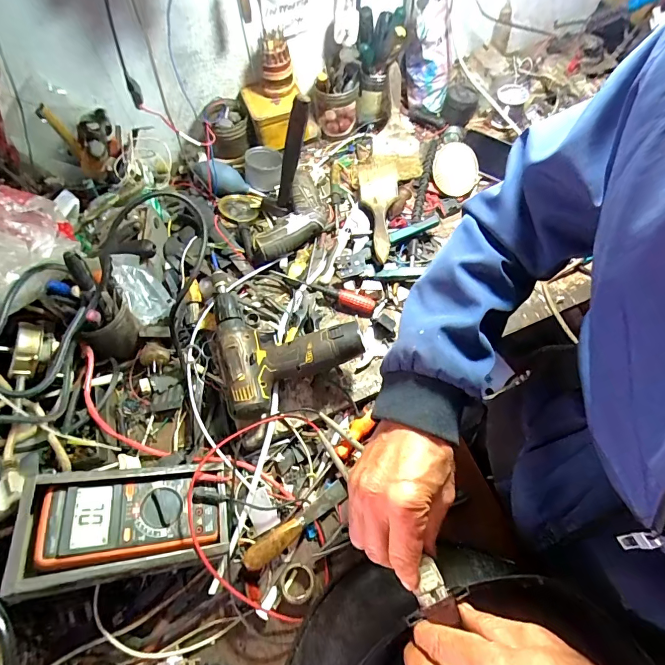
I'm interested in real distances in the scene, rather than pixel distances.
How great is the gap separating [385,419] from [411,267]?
0.342m

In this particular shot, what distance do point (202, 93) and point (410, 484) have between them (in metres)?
0.844

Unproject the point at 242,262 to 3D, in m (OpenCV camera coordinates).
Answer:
(-0.145, -0.114, 0.641)

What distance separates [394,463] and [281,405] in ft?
0.929

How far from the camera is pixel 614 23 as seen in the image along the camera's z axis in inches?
32.06

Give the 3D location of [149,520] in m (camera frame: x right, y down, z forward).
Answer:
(-0.208, 0.214, 0.450)

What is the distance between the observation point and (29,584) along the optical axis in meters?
0.368

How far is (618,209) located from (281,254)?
18.80 inches

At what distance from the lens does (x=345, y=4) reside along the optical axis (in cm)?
66.4

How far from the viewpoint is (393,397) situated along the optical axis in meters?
0.336

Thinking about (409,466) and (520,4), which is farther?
(520,4)

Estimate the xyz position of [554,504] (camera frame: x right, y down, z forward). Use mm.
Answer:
(206, 159, 368)

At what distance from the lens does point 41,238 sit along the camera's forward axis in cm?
49.9

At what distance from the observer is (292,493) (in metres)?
0.523

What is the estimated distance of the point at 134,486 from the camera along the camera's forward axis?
462 millimetres

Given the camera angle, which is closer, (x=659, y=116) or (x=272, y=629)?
(x=659, y=116)

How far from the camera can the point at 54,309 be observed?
1.688 ft

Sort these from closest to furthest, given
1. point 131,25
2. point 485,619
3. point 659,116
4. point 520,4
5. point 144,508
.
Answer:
point 659,116
point 485,619
point 144,508
point 131,25
point 520,4

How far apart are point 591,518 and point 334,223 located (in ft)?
1.753

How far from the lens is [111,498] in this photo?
447mm

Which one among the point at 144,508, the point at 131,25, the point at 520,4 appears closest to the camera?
the point at 144,508

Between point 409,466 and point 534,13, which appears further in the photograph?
point 534,13

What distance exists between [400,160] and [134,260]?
0.478m
